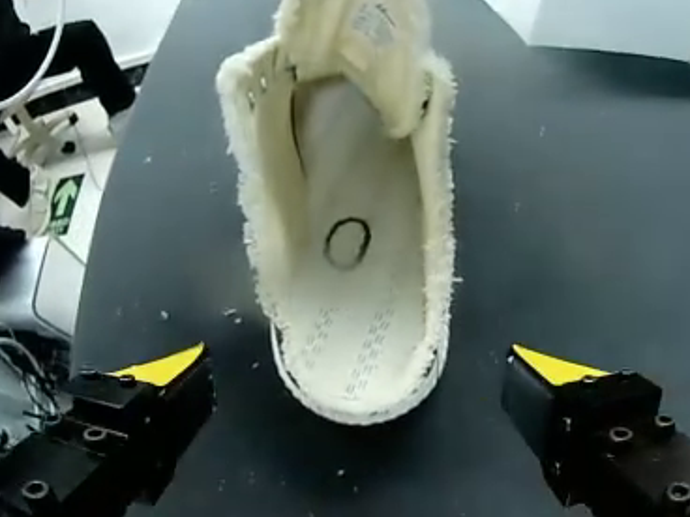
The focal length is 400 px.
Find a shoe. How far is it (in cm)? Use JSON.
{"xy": [336, 107], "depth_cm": 26.8}
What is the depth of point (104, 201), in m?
0.232
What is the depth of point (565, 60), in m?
0.328
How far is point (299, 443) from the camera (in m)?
0.155
